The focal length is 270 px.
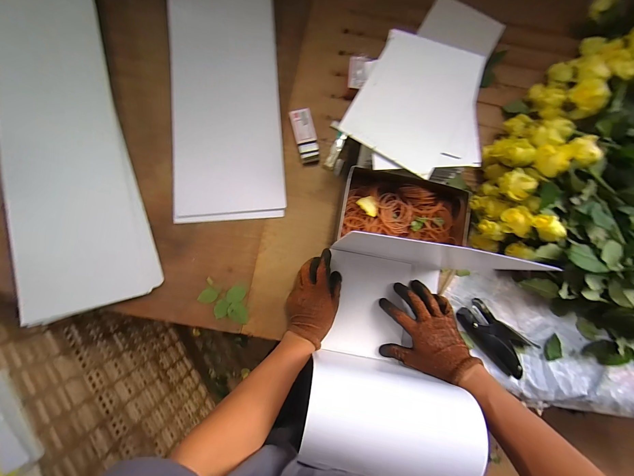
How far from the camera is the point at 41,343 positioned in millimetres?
678

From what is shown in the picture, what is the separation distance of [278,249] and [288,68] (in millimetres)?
382

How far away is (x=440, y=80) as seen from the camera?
0.427 meters

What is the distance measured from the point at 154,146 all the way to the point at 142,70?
0.160 meters

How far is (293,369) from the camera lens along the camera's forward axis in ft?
1.301

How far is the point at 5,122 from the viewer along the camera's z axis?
19.48 inches

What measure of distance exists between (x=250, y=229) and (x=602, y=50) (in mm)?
779

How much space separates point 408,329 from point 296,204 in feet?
0.988

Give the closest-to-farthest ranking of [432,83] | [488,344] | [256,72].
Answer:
1. [432,83]
2. [488,344]
3. [256,72]

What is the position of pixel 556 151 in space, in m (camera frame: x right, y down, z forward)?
(0.371, -0.133, 0.414)

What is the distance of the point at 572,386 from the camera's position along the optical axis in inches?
19.95

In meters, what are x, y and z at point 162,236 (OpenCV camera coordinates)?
(-0.293, -0.003, 0.505)

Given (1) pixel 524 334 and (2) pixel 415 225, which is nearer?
(2) pixel 415 225

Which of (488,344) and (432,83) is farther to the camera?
(488,344)

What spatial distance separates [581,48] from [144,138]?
0.959 m

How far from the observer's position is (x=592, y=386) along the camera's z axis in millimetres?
512

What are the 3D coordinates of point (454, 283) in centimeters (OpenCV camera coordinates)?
(26.5, 8.8, 51.4)

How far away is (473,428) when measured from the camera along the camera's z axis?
32.6 centimetres

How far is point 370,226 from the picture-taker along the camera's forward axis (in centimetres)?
46.0

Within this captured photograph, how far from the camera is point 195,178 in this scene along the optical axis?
524 millimetres

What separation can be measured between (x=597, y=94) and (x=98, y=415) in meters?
1.268

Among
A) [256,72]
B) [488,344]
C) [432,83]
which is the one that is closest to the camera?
[432,83]

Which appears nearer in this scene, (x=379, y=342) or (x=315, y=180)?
(x=379, y=342)
